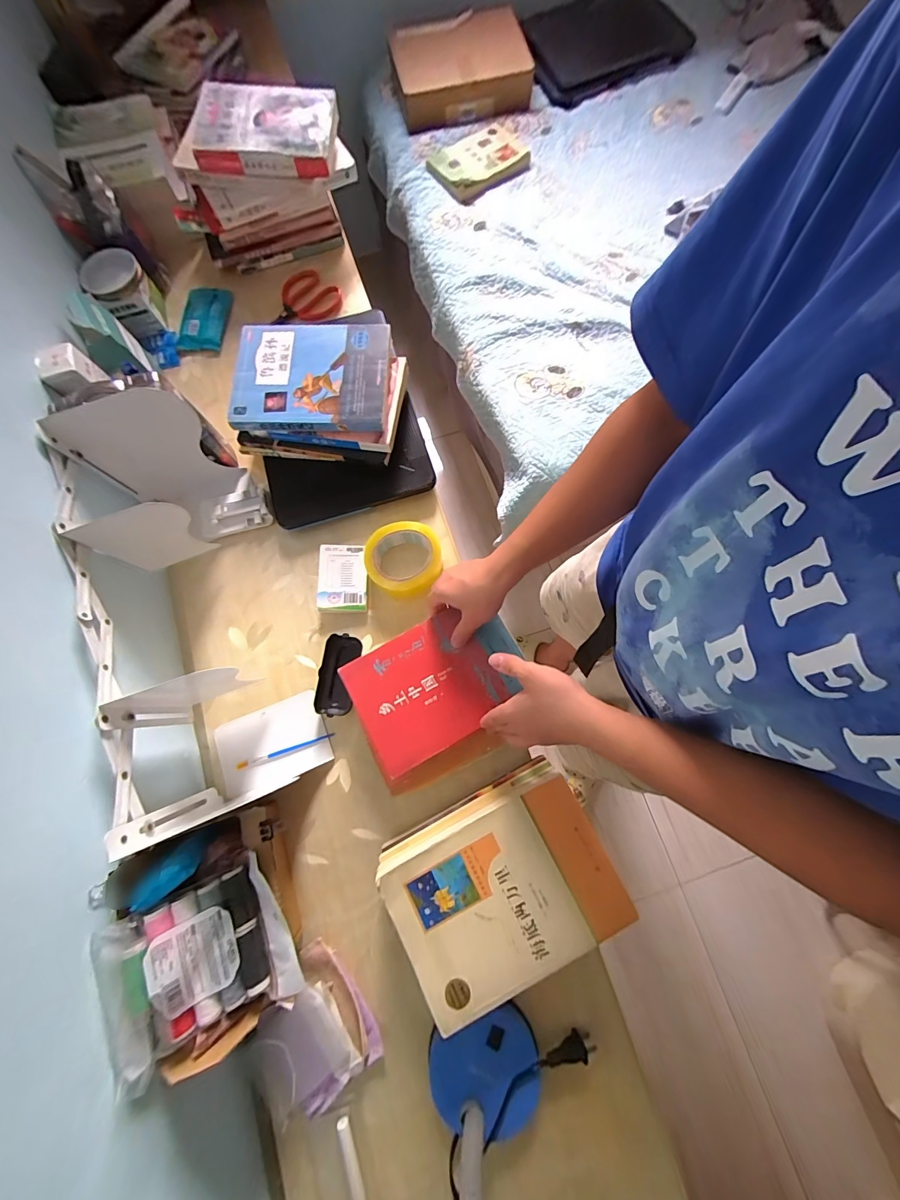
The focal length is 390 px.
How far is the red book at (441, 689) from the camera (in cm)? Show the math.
Edges: (365, 736), (519, 648)
Physical span ≈ 22.4 cm
Apparent span = √((519 - 365)² + (736 - 648)²) = 177 px
Depth = focal length · physical span / apparent span = 390 · 22.4 / 177 = 49.4 cm
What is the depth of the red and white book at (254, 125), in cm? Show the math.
Edges: (188, 127), (337, 135)
Physical span ≈ 24.2 cm
Apparent span = √((337 - 188)² + (135 - 127)²) = 149 px
Depth = focal length · physical span / apparent span = 390 · 24.2 / 149 = 63.3 cm
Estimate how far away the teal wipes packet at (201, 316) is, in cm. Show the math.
Edges: (213, 288), (196, 353)
Physical span ≈ 12.3 cm
Apparent span = √((213 - 196)² + (353 - 288)²) = 67 px
Depth = focal length · physical span / apparent span = 390 · 12.3 / 67 = 71.6 cm
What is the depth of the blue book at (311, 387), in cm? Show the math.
Edges: (232, 381), (389, 381)
Physical span ≈ 23.2 cm
Apparent span = 389 - 232 = 157 px
Depth = focal length · physical span / apparent span = 390 · 23.2 / 157 = 57.6 cm
